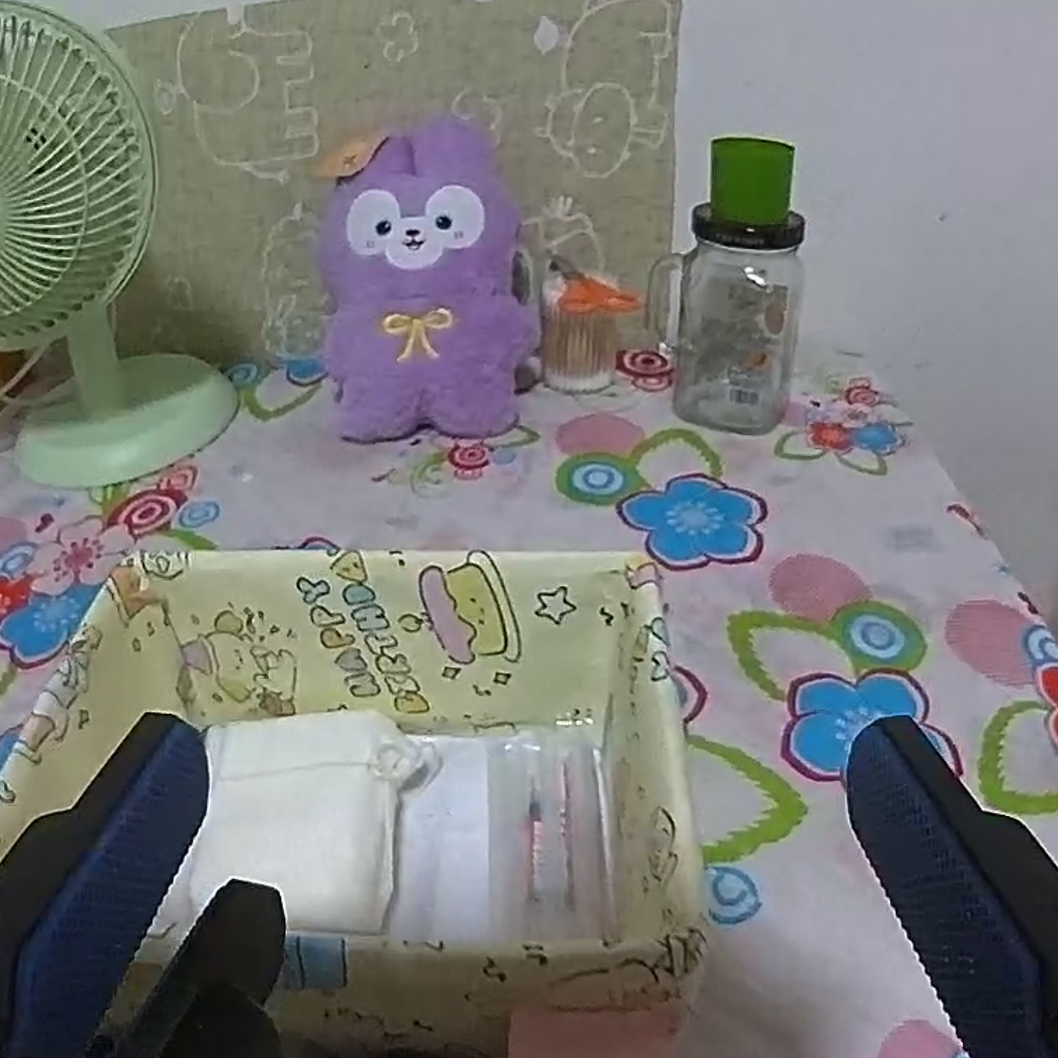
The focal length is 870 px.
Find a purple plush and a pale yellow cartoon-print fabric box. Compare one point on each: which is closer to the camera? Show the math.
Purple plush: at (427, 335), depth ≈ 53.8 cm
Pale yellow cartoon-print fabric box: at (458, 644), depth ≈ 31.2 cm
Compare the depths: 31.2 < 53.8
Closer to the camera: pale yellow cartoon-print fabric box
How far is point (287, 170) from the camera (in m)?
0.608
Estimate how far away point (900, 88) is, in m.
0.571
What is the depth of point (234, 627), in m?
0.311
